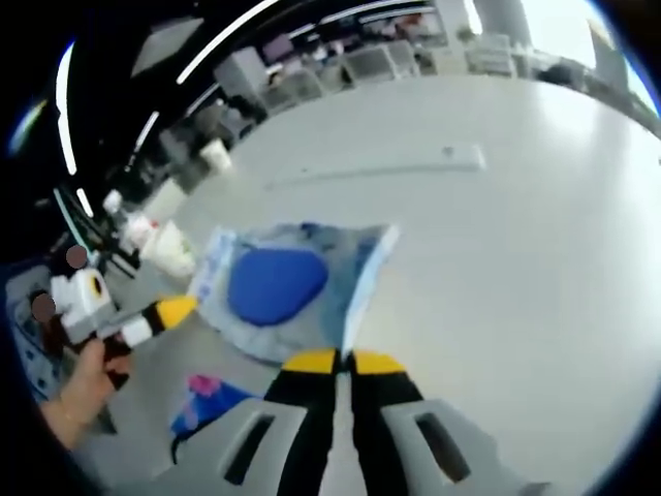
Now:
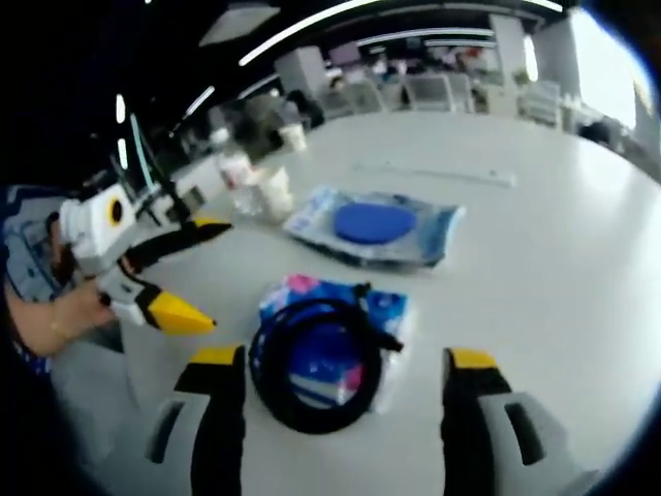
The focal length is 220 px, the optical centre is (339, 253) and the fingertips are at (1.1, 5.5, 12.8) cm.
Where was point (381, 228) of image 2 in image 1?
[281, 295]
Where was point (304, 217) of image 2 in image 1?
[204, 282]
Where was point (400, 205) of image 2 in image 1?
[307, 242]
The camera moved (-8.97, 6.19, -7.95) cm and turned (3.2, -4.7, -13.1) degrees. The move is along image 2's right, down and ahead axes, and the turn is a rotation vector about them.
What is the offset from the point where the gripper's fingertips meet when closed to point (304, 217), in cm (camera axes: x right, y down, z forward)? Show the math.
In image 1: (204, 282)
Lens distortion: too large to triangulate
Depth by eye ~ 30.3 cm
Right of the camera ~ -5.0 cm
Down from the camera ~ -5.0 cm
From the fingertips = (right, down, depth) - fingertips = (-5.0, -5.0, 30.3) - (1.1, 5.5, 12.8) = (-6.1, -10.5, 17.5) cm
Between the fingers? no
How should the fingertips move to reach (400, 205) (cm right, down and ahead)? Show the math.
In image 1: (307, 242)
Lens distortion: small
Without the rotation = (307, 242) rotated by (-3.2, 4.7, 13.1) degrees = (327, 249)
Disparity in x = 327 - 400 = -73 px
Pixels from centre = 327 - 339 = -12 px
Depth = (focal length * move right - pixels from centre * move ahead) / disparity = (220 * (-8.97) - (-12) * (-7.95)) / (-73) = (-1973.4 - 95.4) / (-73) = -2068.8 / (-73) = 28.3 cm
Right of the camera ~ 8.1 cm
Down from the camera ~ -6.5 cm
From the fingertips = (right, down, depth) - fingertips = (8.1, -6.5, 28.3) - (1.1, 5.5, 12.8) = (7.0, -12.0, 15.5) cm
Between the fingers? no
